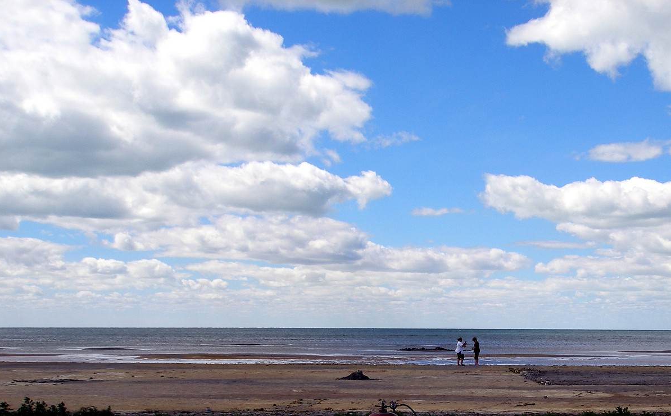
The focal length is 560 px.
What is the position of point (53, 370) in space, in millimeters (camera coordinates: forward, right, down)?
(35434, -17758, 10292)

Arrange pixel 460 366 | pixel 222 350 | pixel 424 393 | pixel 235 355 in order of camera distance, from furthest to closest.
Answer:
pixel 222 350 → pixel 235 355 → pixel 460 366 → pixel 424 393

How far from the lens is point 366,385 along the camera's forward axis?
26425 mm

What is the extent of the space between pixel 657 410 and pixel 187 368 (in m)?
28.6

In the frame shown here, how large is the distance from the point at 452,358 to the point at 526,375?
23.4 metres

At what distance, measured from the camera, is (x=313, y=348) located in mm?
74591

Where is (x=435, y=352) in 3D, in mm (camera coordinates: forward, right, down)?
(64734, 11539, 16720)

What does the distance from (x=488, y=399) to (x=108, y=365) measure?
29.2 m

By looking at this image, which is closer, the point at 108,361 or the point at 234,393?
the point at 234,393

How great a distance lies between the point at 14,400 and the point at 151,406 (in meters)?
5.85

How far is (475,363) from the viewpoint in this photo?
135 feet

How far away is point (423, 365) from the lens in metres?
39.4

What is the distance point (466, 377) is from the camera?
98.6 feet

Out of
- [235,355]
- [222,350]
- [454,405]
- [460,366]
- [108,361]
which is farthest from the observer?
[222,350]

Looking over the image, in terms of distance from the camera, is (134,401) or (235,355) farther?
(235,355)

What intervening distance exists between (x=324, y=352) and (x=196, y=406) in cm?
4519

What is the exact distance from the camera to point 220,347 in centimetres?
7776

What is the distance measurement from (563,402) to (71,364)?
35.0 metres

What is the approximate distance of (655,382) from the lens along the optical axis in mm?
28439

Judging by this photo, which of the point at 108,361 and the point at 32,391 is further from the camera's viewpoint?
the point at 108,361

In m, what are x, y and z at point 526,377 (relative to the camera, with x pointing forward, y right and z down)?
(29.87, 10.13, 9.03)

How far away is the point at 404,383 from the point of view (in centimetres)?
2780

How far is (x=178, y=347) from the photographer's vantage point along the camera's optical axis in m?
79.8
